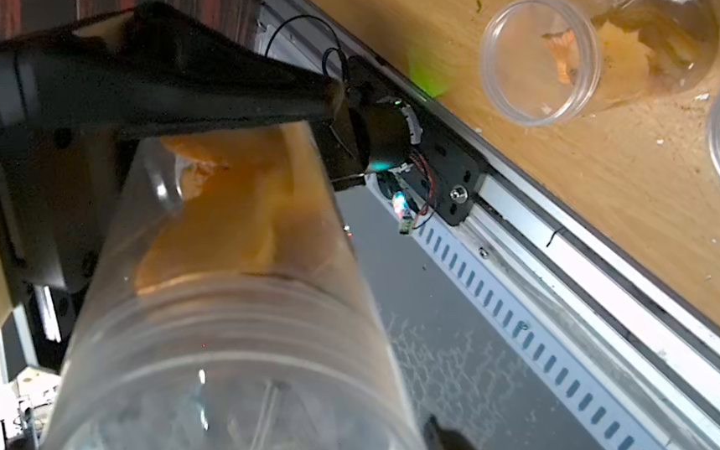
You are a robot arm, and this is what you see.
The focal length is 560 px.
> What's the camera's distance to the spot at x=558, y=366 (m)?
Approximately 0.505 metres
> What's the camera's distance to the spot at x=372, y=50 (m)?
Approximately 0.595 metres
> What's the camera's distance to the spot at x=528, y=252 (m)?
Approximately 0.503 metres
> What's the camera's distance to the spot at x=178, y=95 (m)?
Approximately 0.135 metres
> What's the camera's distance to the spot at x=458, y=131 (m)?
Approximately 0.529 metres
